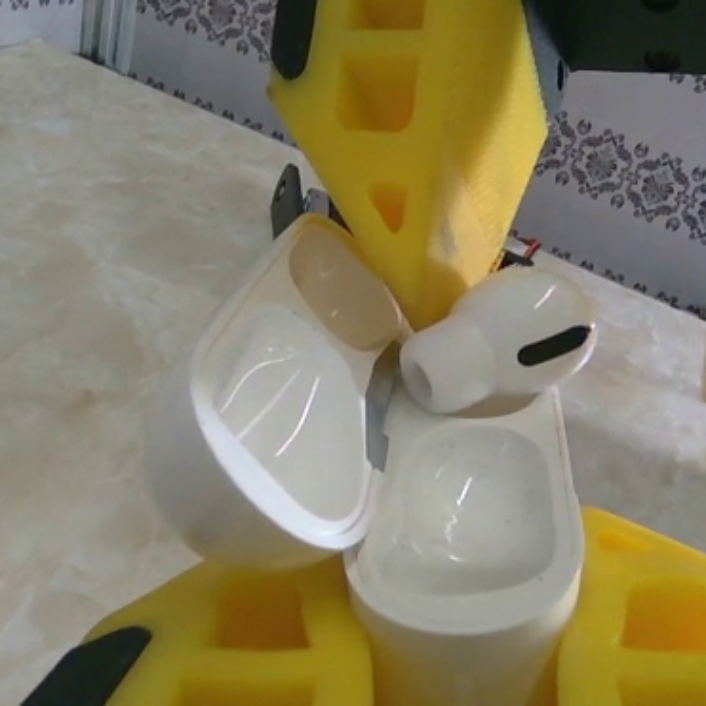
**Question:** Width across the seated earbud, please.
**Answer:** It measures about 14 mm.

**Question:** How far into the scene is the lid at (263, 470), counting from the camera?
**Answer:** Looks like 59 mm.

